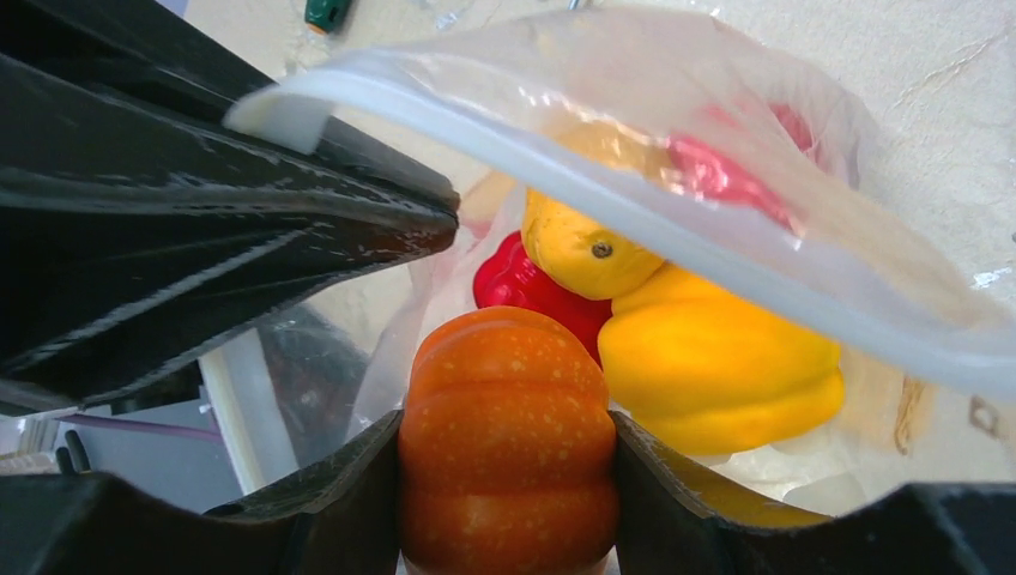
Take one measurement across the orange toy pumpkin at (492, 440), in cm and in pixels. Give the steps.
Physical size ~ 4.8 cm
Edges: (398, 440), (615, 440)
Size in the image = 615 - 398 = 217 px
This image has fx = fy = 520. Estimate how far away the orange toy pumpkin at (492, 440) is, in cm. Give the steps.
Depth = focal length * physical size / size in the image = 520 * 4.8 / 217 = 11.5 cm
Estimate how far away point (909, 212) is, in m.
0.239
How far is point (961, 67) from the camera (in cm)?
22.8
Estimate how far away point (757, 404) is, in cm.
18.0
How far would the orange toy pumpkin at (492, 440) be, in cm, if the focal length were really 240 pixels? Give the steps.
Depth = focal length * physical size / size in the image = 240 * 4.8 / 217 = 5.3 cm
